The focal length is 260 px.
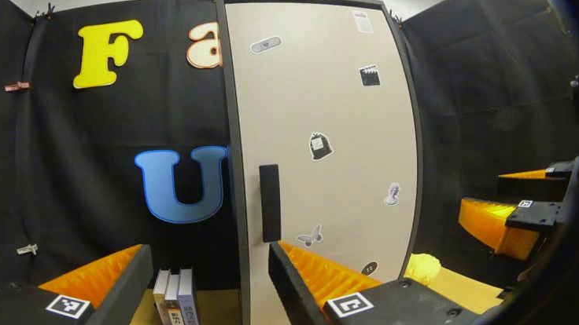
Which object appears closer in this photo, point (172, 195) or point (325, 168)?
point (325, 168)

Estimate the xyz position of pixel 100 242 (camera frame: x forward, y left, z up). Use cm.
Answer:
(67.6, 63.3, -36.5)

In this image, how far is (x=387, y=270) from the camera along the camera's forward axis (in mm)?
518

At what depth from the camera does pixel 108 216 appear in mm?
686

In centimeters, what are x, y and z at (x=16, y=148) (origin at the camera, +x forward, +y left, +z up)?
(48.4, 92.0, 0.6)

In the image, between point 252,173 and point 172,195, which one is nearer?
point 252,173

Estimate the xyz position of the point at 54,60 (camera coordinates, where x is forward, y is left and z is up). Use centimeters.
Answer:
(55.5, 85.8, 42.6)

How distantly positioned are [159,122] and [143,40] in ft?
1.26

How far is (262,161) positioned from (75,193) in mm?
720

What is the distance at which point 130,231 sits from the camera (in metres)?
0.72

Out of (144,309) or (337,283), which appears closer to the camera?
(337,283)

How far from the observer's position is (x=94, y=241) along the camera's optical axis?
66.8 cm

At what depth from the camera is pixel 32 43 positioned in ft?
1.59

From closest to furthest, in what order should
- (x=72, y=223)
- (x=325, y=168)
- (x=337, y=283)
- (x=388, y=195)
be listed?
(x=337, y=283) → (x=325, y=168) → (x=388, y=195) → (x=72, y=223)

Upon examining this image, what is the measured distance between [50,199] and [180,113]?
24.30 inches

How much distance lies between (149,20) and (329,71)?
31.49 inches

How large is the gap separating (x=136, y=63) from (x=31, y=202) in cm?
72.9

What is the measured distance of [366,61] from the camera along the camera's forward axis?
17.89 inches

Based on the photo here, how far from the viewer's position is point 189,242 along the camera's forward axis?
2.637 feet

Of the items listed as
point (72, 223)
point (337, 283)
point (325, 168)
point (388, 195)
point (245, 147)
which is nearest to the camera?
point (337, 283)

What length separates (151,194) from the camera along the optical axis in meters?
0.74

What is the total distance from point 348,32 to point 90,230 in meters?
1.03

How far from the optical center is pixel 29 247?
49.0 cm
